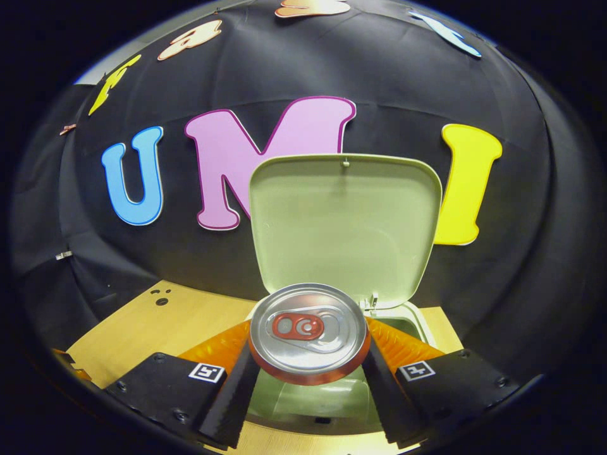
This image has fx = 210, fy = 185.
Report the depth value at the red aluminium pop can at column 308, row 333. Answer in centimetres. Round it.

Somewhere near 7cm.

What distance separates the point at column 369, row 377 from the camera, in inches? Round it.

About 3in from the camera.

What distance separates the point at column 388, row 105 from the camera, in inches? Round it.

It's 11in away.

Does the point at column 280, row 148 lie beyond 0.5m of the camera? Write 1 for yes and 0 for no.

0

